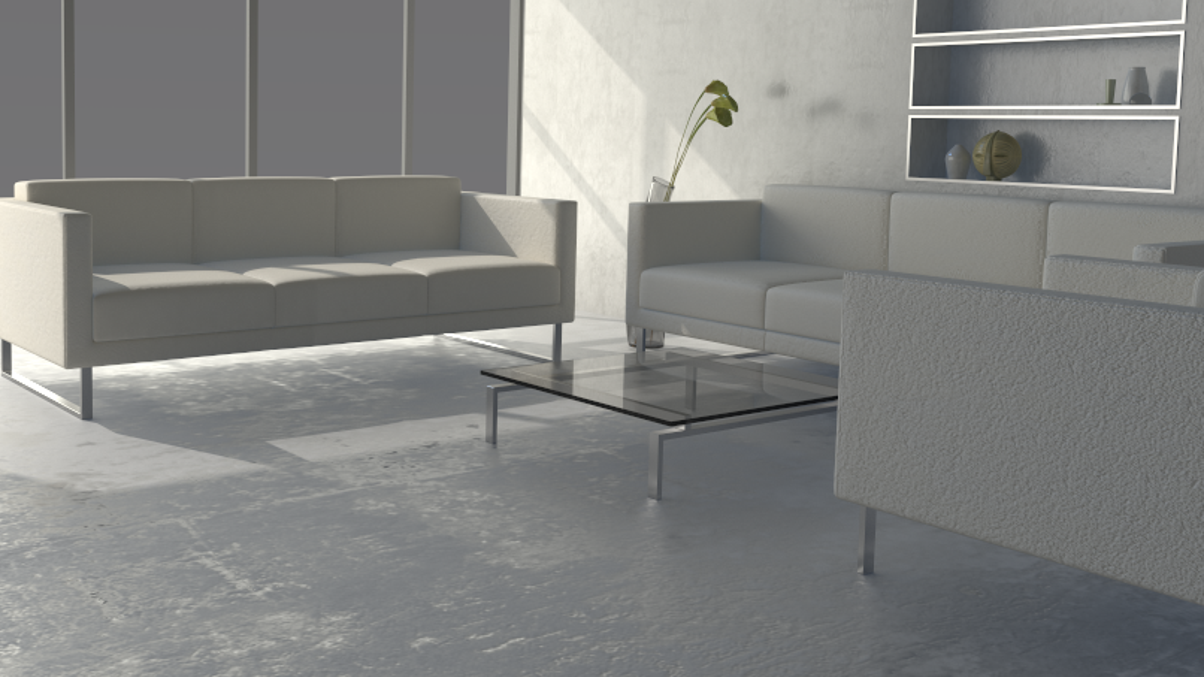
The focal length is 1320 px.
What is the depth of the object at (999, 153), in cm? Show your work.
Endpoints: (997, 130), (997, 180)
Physical size ≈ 17.2 cm
Apparent size = 180 − 130 = 50 px
Depth = focal length × physical size ÷ apparent size = 1320 × 17.2 ÷ 50 = 454.1 cm
